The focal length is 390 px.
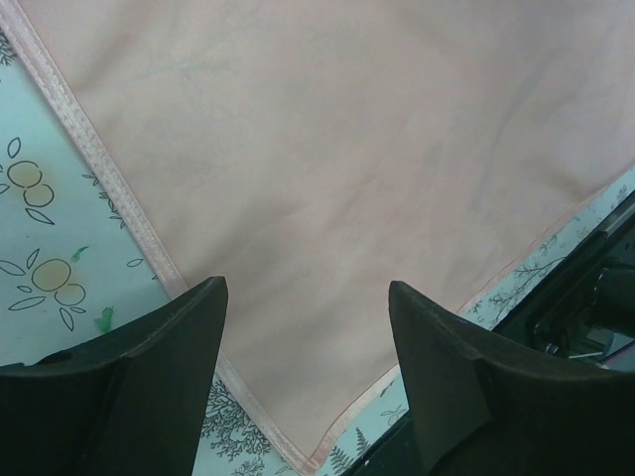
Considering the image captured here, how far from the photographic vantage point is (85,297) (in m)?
0.148

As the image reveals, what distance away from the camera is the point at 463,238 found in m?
0.254

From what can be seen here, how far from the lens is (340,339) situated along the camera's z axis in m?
0.218

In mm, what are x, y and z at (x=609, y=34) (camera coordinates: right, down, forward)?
(226, -157, 291)

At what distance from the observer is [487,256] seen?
271mm

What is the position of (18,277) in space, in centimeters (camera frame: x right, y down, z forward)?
(-10.3, 1.3, 13.6)

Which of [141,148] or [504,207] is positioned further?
[504,207]

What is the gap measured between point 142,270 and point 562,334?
13.87 inches

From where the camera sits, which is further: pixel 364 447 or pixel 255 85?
pixel 364 447

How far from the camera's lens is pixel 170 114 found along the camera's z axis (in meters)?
0.150

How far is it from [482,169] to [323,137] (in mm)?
122

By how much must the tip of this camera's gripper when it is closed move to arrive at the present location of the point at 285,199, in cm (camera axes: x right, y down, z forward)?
(-1.0, -3.8, 3.4)

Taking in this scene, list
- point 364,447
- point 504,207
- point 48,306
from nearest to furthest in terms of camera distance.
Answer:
point 48,306 < point 364,447 < point 504,207

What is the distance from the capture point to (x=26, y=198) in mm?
133

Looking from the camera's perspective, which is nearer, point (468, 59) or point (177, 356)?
point (177, 356)

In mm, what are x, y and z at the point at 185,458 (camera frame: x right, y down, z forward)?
(-34, 59, 104)

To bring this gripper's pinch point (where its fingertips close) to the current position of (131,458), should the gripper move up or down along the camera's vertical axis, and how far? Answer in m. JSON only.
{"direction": "down", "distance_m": 0.024}

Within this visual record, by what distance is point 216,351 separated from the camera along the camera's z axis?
0.452ft

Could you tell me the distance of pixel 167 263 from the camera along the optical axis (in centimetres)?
16.1

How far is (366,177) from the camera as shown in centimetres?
20.4

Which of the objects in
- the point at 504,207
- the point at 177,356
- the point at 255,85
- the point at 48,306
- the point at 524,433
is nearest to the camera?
the point at 524,433

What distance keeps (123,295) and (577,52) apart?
33.3cm

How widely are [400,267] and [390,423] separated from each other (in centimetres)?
10.8

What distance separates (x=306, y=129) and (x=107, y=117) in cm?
8.3

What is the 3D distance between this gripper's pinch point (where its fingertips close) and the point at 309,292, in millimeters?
52

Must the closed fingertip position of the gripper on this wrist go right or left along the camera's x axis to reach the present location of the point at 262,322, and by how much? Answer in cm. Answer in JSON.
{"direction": "left", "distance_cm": 2.2}

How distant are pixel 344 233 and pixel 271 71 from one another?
0.086 metres
